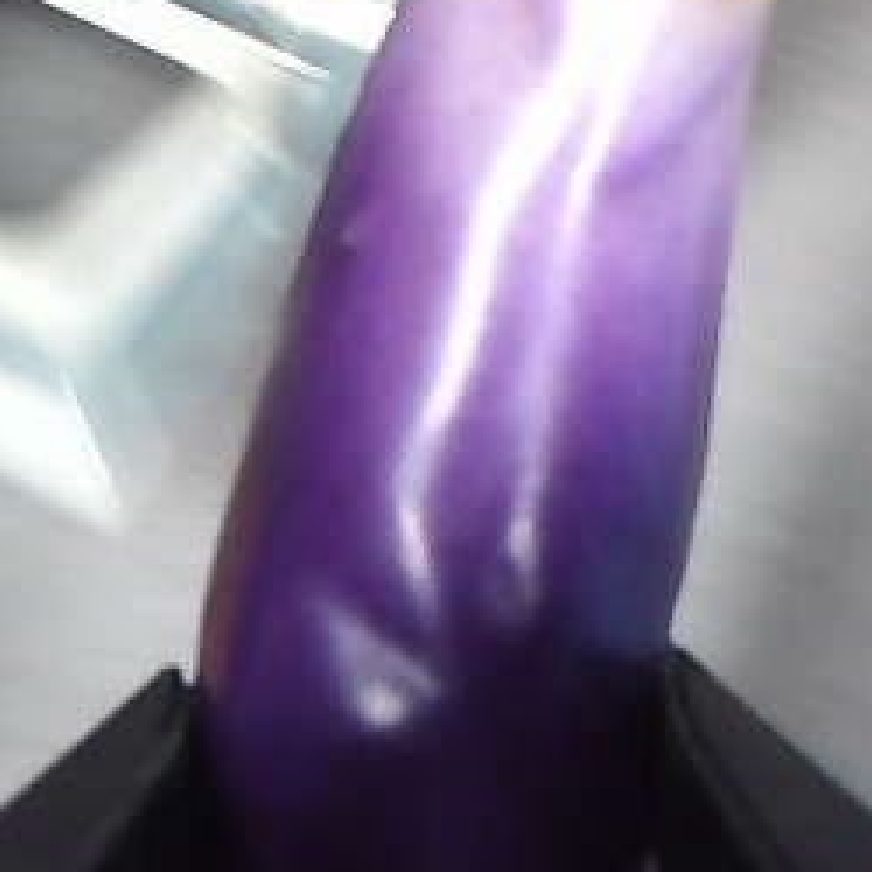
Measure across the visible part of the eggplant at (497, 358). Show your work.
Physical size: about 2.9 cm
Opposite edges: (286, 336), (710, 382)
Size in the image = sqrt((710 - 286)^2 + (382 - 336)^2) = 426 px
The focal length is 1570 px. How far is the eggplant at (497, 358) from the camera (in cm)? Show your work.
Distance = focal length * physical size / size in the image = 1570 * 2.9 / 426 = 10.7 cm
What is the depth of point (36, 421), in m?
0.393
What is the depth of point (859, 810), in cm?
9.4
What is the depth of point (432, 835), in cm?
9.6
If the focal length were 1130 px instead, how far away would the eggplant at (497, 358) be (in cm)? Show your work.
Distance = focal length * physical size / size in the image = 1130 * 2.9 / 426 = 7.7 cm
